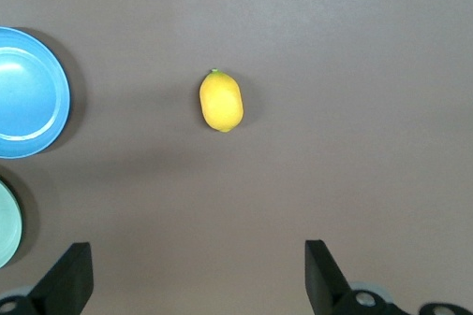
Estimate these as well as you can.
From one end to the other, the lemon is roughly 8.8 centimetres.
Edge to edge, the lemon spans 5.8 centimetres.
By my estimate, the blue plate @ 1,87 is 55.0 centimetres from the camera.
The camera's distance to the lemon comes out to 50.2 centimetres.
